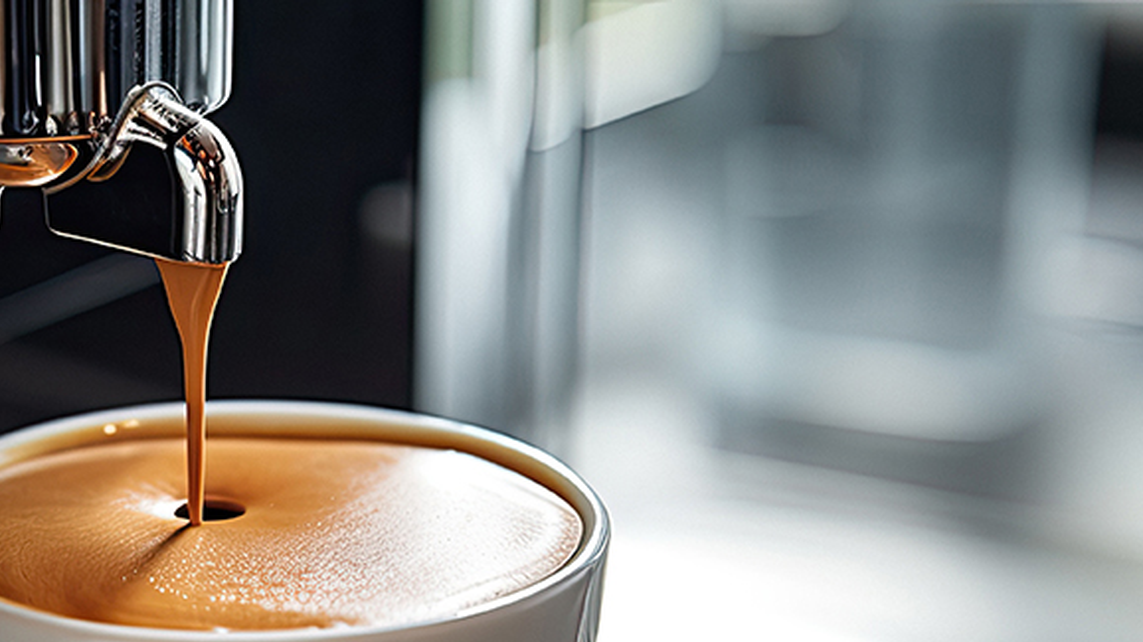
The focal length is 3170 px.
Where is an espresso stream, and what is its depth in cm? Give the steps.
Position in the image: (194, 336)
Edge pixels: (192, 263), (196, 526)
Size in pixels = sqrt((196 - 192)**2 + (526 - 263)**2) = 263 px
Physical size ~ 3.1 cm
Distance from the camera = focal length * physical size / size in pixels = 3170 * 3.1 / 263 = 37.4 cm
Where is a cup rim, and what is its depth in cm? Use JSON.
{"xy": [246, 423], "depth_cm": 39.6}
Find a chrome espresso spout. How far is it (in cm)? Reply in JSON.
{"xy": [70, 180], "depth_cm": 34.8}
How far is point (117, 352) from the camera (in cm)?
47.7
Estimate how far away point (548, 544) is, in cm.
35.8
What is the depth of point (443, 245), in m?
0.512
